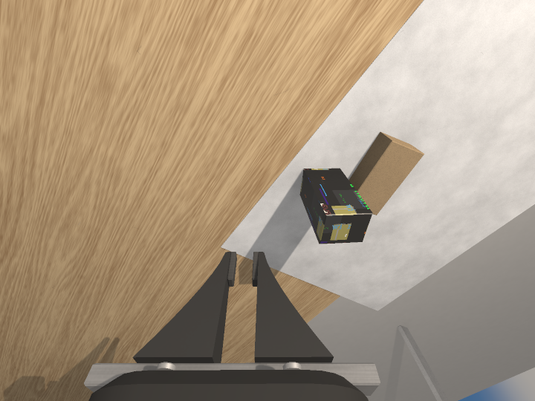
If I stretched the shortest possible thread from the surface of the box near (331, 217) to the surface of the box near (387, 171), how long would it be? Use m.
0.008m.
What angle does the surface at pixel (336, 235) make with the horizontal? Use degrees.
0 degrees.
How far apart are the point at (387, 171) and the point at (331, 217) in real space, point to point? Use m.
0.107m.
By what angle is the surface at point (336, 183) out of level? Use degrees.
90 degrees.
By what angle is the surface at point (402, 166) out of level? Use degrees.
0 degrees.
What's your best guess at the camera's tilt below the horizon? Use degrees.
54 degrees.
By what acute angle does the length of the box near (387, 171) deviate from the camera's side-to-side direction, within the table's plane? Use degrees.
68 degrees.
